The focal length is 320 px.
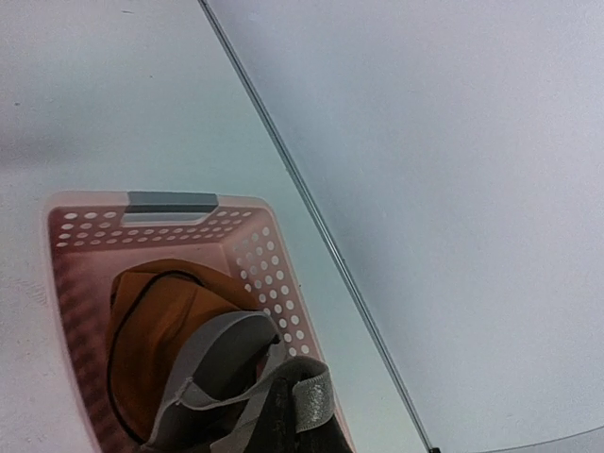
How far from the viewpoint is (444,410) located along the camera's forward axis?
0.52m

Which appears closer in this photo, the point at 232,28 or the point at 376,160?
the point at 376,160

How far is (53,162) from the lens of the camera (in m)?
0.24

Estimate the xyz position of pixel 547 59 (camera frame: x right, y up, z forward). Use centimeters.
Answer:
(35.3, 23.4, 31.6)

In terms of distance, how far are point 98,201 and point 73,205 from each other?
18 mm

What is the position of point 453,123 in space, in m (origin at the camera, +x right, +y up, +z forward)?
(0.230, 0.152, 0.419)

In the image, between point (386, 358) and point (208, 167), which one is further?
point (386, 358)

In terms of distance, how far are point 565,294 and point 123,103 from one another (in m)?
0.66

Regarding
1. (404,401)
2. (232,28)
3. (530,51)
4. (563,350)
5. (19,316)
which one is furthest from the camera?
(232,28)

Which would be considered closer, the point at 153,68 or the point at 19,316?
the point at 19,316

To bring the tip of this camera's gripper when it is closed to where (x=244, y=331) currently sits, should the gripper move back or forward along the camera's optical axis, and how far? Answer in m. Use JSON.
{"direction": "forward", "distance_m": 0.114}

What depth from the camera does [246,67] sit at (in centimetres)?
58.2

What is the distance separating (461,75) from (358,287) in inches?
15.35

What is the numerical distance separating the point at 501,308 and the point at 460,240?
0.437ft

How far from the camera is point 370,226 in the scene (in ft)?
1.73

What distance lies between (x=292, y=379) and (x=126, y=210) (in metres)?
0.17

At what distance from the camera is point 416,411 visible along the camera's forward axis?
548 mm

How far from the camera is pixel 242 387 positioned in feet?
0.66

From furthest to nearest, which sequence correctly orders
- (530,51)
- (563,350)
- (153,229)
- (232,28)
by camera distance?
1. (232,28)
2. (563,350)
3. (530,51)
4. (153,229)

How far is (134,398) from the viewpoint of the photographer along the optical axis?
7.25 inches

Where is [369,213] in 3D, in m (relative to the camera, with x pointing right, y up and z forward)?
(0.121, 0.022, 0.522)

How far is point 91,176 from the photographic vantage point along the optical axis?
0.27 meters

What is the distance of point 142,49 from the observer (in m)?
0.38

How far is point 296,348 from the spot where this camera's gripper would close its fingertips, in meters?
0.21

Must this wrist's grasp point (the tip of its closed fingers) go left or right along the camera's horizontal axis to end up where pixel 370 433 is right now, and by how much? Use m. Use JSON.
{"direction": "right", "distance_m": 0.109}

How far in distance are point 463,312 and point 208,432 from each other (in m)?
0.45

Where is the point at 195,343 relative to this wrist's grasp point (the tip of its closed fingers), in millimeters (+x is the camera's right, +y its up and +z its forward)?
(-64, -23, 96)
